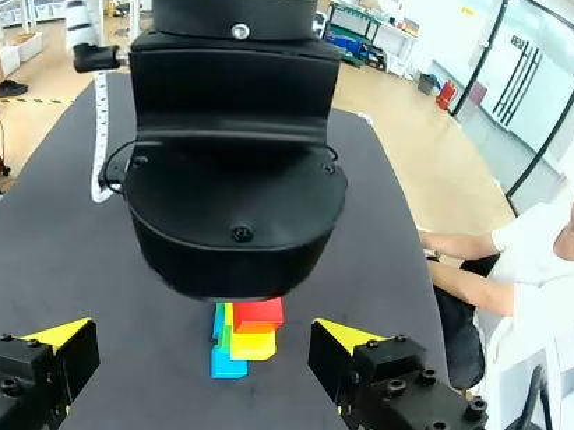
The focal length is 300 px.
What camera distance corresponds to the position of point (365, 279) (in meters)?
0.395

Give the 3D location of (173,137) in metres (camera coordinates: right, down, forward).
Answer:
(-0.036, -0.026, 0.088)

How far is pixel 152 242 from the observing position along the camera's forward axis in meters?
0.071

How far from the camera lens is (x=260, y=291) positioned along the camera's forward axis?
8.2 cm

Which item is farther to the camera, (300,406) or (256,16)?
(300,406)

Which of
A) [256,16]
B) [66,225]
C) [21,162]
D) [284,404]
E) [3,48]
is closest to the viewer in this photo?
[256,16]

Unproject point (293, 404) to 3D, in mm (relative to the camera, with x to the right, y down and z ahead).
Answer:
(18, 195, 264)

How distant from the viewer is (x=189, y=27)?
7.3 centimetres

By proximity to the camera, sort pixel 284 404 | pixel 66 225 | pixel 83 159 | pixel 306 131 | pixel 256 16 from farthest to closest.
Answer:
pixel 83 159
pixel 66 225
pixel 284 404
pixel 306 131
pixel 256 16

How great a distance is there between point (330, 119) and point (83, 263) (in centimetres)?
56.5

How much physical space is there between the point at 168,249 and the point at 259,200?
1.08 inches

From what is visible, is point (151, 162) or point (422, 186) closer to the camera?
point (151, 162)

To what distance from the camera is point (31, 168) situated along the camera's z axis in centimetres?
32.7

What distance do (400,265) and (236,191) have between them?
0.409 meters

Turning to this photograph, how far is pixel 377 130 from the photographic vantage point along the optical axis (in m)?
2.341

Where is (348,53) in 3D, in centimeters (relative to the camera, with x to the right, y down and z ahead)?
(89.7, -203.4, 335.5)

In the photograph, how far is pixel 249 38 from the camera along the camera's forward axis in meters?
0.078

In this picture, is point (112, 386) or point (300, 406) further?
point (300, 406)

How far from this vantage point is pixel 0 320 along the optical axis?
19.3 centimetres

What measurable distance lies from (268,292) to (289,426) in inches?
9.94

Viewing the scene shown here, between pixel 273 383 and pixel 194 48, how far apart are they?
29.9 cm

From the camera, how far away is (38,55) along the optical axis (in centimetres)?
184.1

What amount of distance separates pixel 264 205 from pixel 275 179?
0.011 metres
